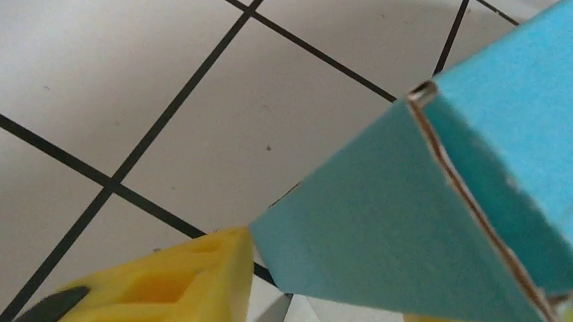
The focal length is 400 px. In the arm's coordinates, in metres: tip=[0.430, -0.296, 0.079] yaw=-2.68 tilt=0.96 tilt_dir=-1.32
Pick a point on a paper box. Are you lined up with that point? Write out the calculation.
Paper box: pixel (483, 202)
Going straight down, the gripper lands at: (324, 248)
Offset right in the image ≈ 0.004 m
Offset up in the image ≈ -0.001 m
Image right, in the arm's axes = (cos(yaw), sin(yaw)) = (cos(-2.68), sin(-2.68)) = (-0.895, -0.445)
Image up, in the arm's axes = (-sin(yaw), cos(yaw)) = (0.445, -0.895)
Move = offset right * image right + offset up * image up = 0.004 * (-0.895, -0.445) + (-0.001) * (0.445, -0.895) = (-0.004, -0.001) m
New position = tip + move = (0.430, -0.296) + (-0.004, -0.001) = (0.426, -0.297) m
Distance to move = sqrt((-0.004)^2 + (-0.001)^2) = 0.004 m
Lined up (within 0.02 m)? 0.004 < 0.02, so yes
